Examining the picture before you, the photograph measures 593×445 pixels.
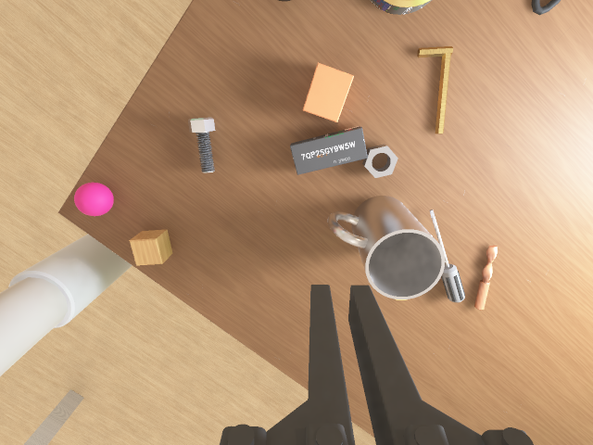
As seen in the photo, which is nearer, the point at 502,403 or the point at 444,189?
the point at 444,189

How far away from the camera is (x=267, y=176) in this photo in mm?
393

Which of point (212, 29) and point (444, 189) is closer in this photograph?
point (212, 29)

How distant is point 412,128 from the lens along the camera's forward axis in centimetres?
36.7

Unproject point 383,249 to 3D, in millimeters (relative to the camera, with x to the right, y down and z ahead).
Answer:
(107, 34, 409)

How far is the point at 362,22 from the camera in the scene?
0.335 meters

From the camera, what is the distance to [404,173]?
1.260 feet

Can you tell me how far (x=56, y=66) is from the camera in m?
1.114

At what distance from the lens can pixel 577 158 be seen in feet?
1.212

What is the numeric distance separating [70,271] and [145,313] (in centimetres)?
108.5

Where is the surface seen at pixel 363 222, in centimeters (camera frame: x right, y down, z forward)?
(7.1, 0.0, 35.0)

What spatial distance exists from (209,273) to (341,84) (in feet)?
0.923

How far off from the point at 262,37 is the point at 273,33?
1.2 cm

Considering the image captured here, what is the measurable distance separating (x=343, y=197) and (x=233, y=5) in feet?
0.766

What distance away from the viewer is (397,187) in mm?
390

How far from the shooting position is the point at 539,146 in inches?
14.45
